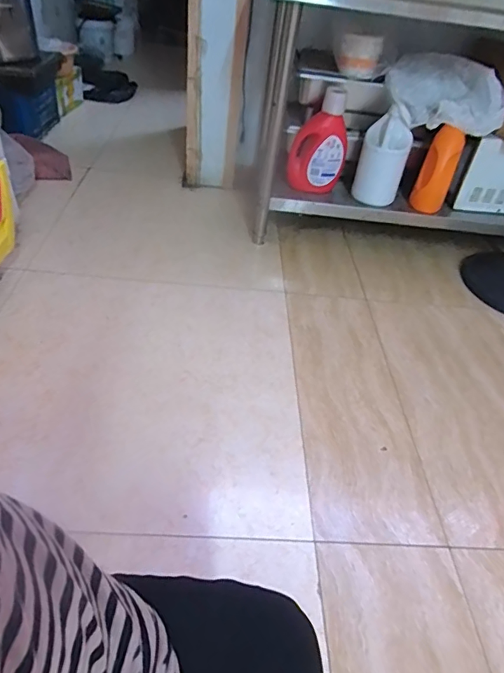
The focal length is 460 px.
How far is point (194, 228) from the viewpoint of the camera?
177.7cm

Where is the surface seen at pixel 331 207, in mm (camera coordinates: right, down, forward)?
(282, -456, 1636)

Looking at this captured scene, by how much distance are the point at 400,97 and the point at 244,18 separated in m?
0.626

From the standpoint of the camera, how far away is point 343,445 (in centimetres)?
103.9

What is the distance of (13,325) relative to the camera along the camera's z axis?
48.35 inches

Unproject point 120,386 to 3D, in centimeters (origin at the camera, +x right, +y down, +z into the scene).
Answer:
(-31.5, 12.0, 109.7)

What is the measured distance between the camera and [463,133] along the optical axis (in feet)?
4.917

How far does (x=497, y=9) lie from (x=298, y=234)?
87.9 cm

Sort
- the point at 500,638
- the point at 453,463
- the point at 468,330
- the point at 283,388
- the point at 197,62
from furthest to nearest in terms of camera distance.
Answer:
the point at 197,62 > the point at 468,330 > the point at 283,388 > the point at 453,463 > the point at 500,638

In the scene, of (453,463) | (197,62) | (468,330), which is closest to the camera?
(453,463)

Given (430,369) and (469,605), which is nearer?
(469,605)

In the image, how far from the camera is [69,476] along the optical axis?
0.902 metres

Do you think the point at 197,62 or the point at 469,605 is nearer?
the point at 469,605

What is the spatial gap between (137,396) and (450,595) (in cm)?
74.9

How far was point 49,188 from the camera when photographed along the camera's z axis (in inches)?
72.30

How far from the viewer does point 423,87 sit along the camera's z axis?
1.501 meters

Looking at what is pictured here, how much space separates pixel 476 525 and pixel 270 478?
42.5 centimetres

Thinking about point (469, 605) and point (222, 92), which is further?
point (222, 92)

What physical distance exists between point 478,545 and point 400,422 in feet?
0.992

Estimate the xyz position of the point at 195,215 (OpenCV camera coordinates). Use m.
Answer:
(-0.229, -0.490, 1.865)

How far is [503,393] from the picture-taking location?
4.033 ft

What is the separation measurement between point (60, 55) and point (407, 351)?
219.1cm

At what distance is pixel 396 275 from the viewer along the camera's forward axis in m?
1.657
